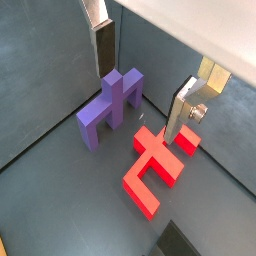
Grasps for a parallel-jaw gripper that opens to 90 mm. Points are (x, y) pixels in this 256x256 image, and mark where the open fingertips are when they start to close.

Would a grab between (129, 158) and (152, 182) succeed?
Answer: Yes

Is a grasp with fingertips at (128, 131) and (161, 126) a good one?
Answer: No

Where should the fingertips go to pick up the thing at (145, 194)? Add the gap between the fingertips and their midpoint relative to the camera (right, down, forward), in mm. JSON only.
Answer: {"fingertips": [[133, 162], [174, 196]], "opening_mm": 90, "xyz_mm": [53, 71, 298]}

